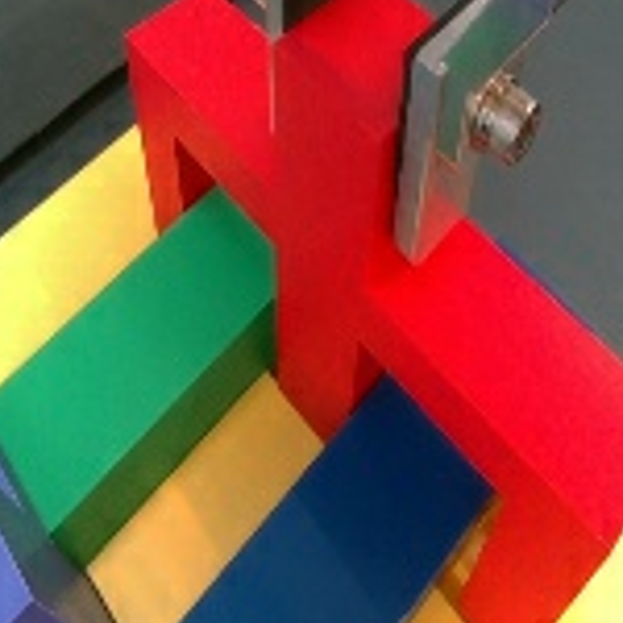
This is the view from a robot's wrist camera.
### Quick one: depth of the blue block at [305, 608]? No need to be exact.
16 centimetres

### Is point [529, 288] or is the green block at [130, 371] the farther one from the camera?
the green block at [130, 371]

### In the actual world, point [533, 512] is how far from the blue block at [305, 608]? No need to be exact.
6 centimetres

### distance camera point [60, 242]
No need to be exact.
24 centimetres

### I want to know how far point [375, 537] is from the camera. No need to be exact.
17 centimetres

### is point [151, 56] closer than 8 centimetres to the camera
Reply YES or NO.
NO

